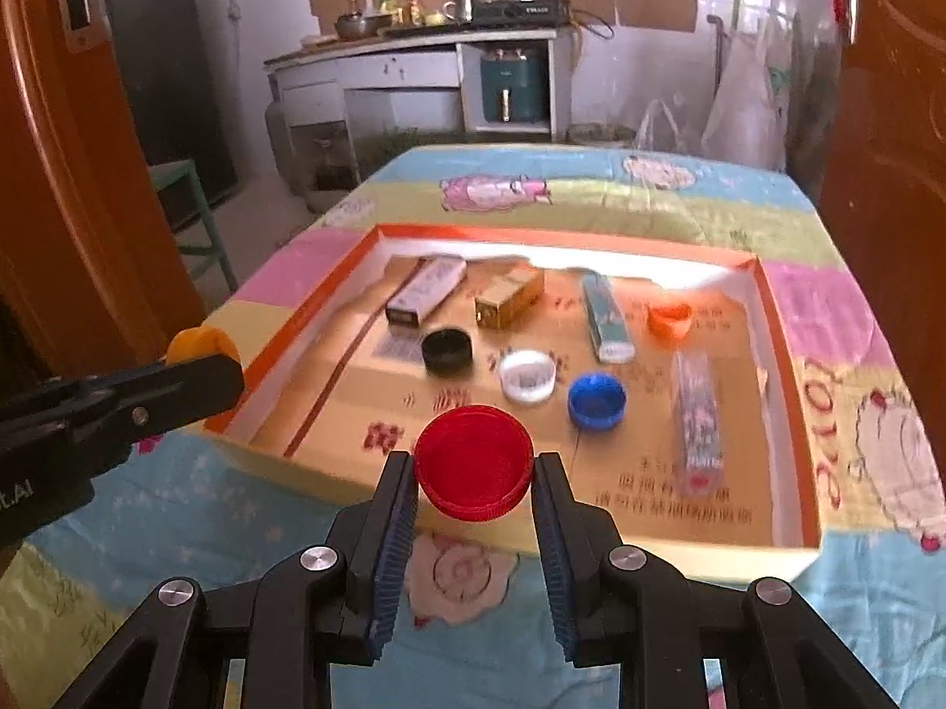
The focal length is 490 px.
Query: Give your best guess for how wide the white cap at 527,371 is.
Result: ~30 millimeters
Query: Which one is deeper in the image, the blue cap at 597,396 or the red cap at 471,456?
Result: The blue cap
Query: How far back from the lens is the white cap at 527,371?
Result: ~261 millimeters
Query: For the log: distance between the red cap at 471,456 and the white cap at 527,371?
Result: ~140 millimeters
